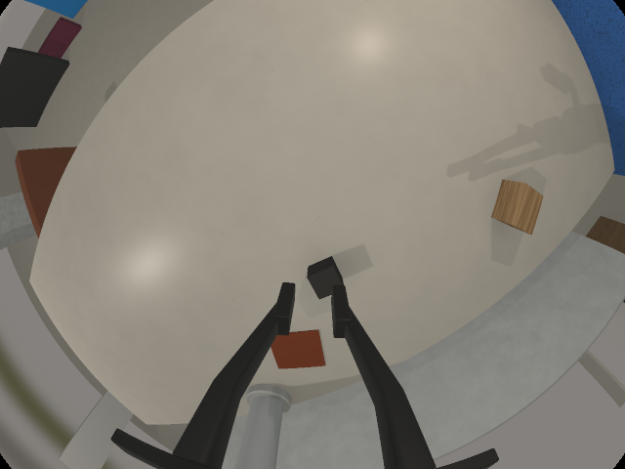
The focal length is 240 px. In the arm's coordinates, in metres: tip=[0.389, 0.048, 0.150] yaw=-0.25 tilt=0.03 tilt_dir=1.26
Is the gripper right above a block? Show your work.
Block: at (324, 277)
Spot straight below the gripper: (316, 232)
Error right in the image: about 0.012 m
Error up in the image: about -0.043 m
Image right, in the arm's axes = (cos(yaw), sin(yaw)) = (cos(-0.25), sin(-0.25)) = (0.969, -0.247)
Image up, in the arm's axes = (-sin(yaw), cos(yaw)) = (0.247, 0.969)
Move = error right * image right + error up * image up = 0.012 * (0.969, -0.247) + (-0.043) * (0.247, 0.969) = (0.001, -0.045) m
Target = tip + move = (0.389, 0.048) + (0.001, -0.045) = (0.390, 0.003) m
Distance to move = sqrt(0.001^2 + (-0.045)^2) = 0.045 m
Lined up (within 0.02 m)? 0.045 >= 0.02, so no
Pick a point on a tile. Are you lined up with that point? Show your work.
Tile: at (298, 350)
Spot straight below the gripper: (316, 232)
Error right in the image: about -0.020 m
Error up in the image: about -0.194 m
Image right, in the arm's axes = (cos(yaw), sin(yaw)) = (cos(-0.25), sin(-0.25)) = (0.969, -0.247)
Image up, in the arm's axes = (-sin(yaw), cos(yaw)) = (0.247, 0.969)
Move = error right * image right + error up * image up = -0.020 * (0.969, -0.247) + (-0.194) * (0.247, 0.969) = (-0.067, -0.183) m
Target = tip + move = (0.389, 0.048) + (-0.067, -0.183) = (0.322, -0.135) m
Distance to move = sqrt((-0.067)^2 + (-0.183)^2) = 0.195 m
Lined up (within 0.02 m)? 0.195 >= 0.02, so no
